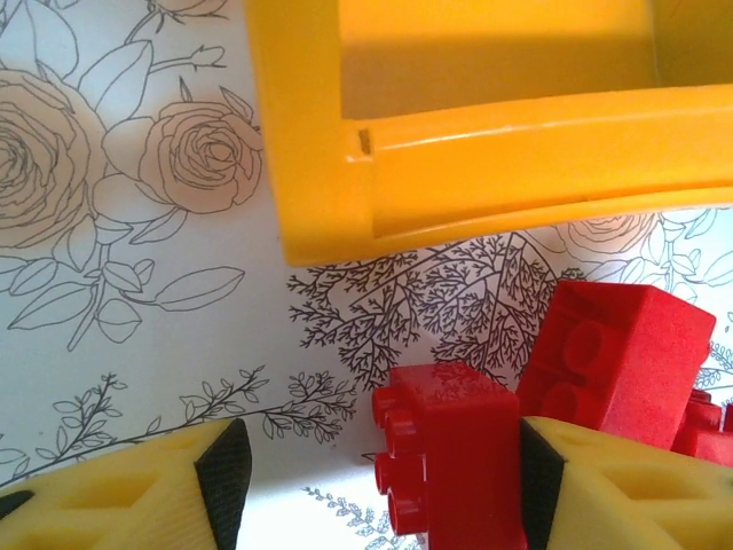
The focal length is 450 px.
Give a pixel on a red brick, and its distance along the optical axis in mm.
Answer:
[452,460], 86 mm

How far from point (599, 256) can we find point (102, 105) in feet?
0.43

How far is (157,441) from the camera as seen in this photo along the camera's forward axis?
7.9cm

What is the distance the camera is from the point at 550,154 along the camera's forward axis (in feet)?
0.25

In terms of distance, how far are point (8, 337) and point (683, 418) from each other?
14.9 cm

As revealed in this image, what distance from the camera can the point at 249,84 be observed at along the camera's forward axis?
0.10 meters

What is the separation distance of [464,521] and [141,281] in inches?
3.37

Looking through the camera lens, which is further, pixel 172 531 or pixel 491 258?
pixel 491 258

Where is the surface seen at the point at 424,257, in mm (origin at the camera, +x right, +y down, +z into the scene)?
(14, -5, 114)

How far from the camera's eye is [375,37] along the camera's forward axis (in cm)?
10.8

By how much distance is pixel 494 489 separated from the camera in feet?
0.28

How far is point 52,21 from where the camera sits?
96 mm

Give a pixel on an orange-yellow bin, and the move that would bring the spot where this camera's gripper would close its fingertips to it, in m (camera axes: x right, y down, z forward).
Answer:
(458,138), offset (0.012, -0.056, -0.025)

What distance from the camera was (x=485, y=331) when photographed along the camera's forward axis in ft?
0.39

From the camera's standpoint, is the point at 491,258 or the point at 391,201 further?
the point at 491,258

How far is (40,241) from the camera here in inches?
3.80

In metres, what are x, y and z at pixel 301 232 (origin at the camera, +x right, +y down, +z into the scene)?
(-0.011, -0.007, 0.071)

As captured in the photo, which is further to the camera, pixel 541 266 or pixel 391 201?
pixel 541 266

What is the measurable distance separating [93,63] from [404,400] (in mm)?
101
